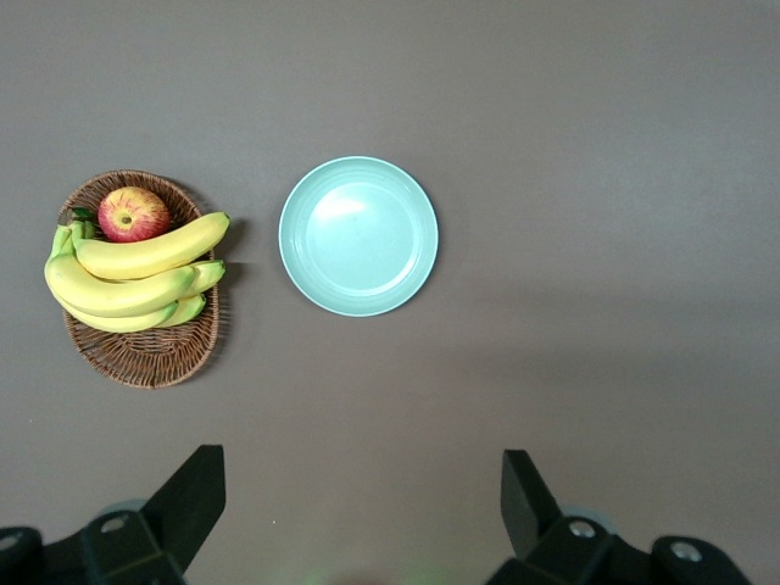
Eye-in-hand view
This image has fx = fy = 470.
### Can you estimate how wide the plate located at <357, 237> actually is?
19.9 cm

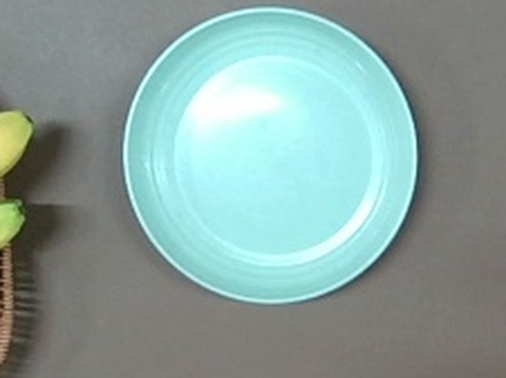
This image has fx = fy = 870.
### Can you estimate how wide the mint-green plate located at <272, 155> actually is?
19.8 cm

